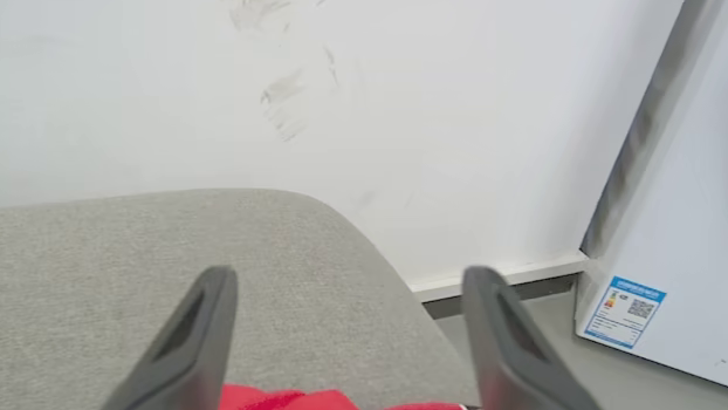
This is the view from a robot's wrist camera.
i need the depth for the white wall at x=64, y=11
Around 461 millimeters.

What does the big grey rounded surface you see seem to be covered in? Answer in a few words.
Woven fabric.

distance the spot at pixel x=373, y=370 and the white wall at x=64, y=11
Around 385 millimeters.

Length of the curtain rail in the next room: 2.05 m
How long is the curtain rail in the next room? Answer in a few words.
2.05 m

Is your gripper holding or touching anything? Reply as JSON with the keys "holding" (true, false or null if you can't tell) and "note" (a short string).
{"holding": null, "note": "Something red is at the bottom edge between the fingers, but it's unclear whether they touch it."}

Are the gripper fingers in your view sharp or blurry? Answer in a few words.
Blurry, out of focus.

